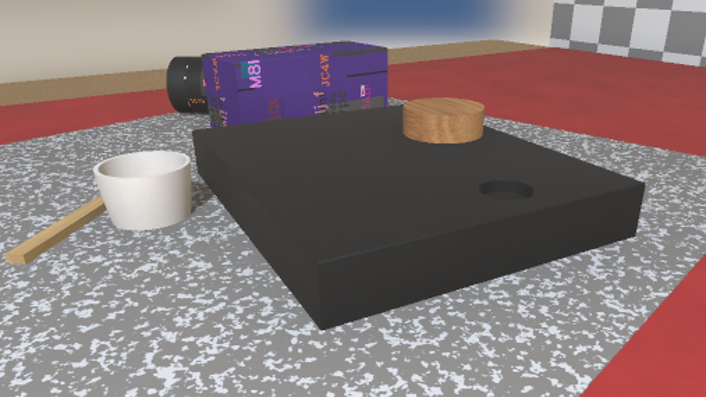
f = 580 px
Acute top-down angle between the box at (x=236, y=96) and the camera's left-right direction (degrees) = 35
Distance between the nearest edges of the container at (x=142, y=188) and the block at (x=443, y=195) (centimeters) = 1.2
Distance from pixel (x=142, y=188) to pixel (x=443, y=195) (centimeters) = 13.5
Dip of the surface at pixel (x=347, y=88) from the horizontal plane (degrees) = 90
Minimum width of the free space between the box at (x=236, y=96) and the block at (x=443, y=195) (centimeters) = 2.1
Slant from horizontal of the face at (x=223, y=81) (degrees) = 90
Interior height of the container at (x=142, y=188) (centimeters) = 2.3
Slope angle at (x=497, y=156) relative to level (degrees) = 0
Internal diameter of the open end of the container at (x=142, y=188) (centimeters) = 3.9
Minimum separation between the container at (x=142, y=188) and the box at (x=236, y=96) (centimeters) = 8.0
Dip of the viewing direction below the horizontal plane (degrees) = 21
